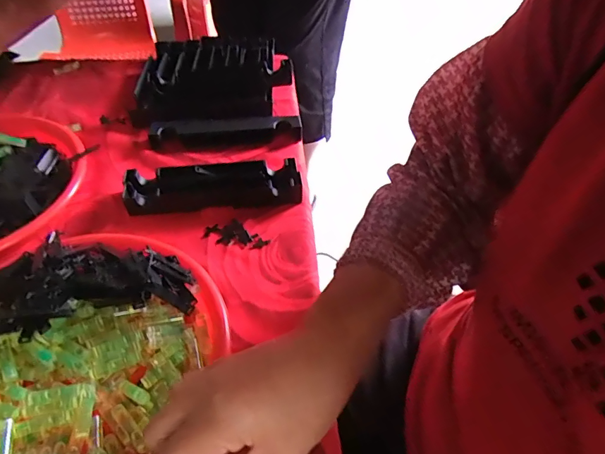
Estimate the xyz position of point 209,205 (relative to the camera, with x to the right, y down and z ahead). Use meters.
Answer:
(-0.106, -0.025, 0.495)

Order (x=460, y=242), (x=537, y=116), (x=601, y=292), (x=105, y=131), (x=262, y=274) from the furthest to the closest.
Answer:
1. (x=105, y=131)
2. (x=262, y=274)
3. (x=460, y=242)
4. (x=537, y=116)
5. (x=601, y=292)

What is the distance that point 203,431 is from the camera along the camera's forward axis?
0.743ft

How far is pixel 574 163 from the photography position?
21.7 cm

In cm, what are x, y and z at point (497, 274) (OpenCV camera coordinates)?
(11.9, 2.9, 26.6)

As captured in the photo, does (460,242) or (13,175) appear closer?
(460,242)

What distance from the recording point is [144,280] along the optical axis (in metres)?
0.37

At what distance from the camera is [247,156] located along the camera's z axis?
56.1 centimetres

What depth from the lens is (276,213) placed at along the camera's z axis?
19.48 inches

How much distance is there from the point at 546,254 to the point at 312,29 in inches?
29.51

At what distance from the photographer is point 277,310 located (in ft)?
1.34

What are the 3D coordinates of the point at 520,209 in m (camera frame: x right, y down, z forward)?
(0.125, -0.010, 0.249)

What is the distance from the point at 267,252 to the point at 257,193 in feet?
0.25

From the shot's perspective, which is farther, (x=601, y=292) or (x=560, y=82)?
(x=560, y=82)

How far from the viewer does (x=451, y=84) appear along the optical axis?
0.35 meters

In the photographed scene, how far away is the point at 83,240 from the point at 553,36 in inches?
16.39

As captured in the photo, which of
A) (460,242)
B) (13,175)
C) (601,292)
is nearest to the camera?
(601,292)

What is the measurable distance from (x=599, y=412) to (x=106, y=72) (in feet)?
2.44

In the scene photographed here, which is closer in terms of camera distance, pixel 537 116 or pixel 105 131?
pixel 537 116

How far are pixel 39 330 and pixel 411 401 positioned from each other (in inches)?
12.48

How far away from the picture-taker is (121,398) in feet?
1.14

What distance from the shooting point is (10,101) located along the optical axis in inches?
24.09

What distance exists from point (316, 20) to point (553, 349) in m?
0.78
